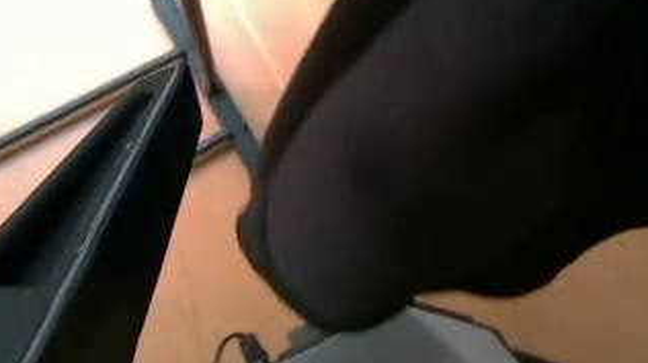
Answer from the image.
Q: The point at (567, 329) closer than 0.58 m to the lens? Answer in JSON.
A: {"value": false}
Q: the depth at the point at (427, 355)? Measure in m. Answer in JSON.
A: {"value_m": 0.914}
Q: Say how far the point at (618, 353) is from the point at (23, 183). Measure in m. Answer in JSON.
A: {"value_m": 1.071}
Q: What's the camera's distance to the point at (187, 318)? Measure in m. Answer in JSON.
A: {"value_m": 1.188}
